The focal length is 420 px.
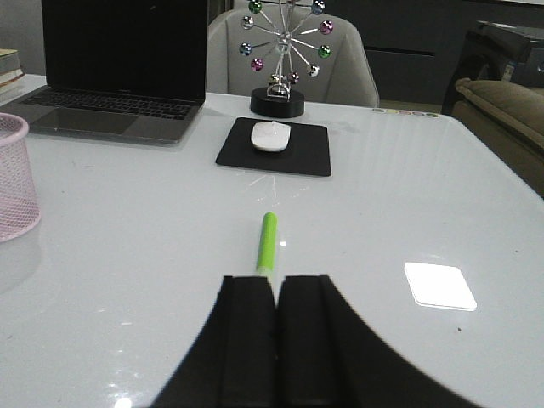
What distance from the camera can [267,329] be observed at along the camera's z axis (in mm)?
92

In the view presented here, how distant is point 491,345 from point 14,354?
1.161 ft

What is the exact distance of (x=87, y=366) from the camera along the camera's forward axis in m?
0.286

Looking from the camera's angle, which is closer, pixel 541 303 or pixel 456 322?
pixel 456 322

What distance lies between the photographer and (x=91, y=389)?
272mm

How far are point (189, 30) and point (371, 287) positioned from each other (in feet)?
1.906

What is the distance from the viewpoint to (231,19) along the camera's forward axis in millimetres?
1005

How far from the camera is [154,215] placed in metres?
0.456

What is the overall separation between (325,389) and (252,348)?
1.6 centimetres

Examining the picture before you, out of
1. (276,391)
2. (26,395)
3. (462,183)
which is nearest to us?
(276,391)

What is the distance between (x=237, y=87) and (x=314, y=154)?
0.471 meters

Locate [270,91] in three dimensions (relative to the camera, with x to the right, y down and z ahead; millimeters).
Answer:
(3, -194, 789)

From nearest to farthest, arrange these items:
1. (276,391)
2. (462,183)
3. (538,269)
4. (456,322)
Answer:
(276,391), (456,322), (538,269), (462,183)

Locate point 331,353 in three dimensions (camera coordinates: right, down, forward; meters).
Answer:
(0.013, 0.032, 0.086)

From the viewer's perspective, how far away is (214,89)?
38.97 inches

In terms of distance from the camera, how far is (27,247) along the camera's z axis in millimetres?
390

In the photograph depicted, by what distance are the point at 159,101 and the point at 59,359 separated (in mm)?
561

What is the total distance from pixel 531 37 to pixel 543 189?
0.803m

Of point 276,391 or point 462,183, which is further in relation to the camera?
point 462,183

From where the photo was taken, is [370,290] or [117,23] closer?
[370,290]

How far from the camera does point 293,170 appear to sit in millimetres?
580

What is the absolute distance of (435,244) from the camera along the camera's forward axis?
1.485ft

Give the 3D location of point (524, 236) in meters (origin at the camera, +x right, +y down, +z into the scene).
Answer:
(0.292, 0.048, 0.482)
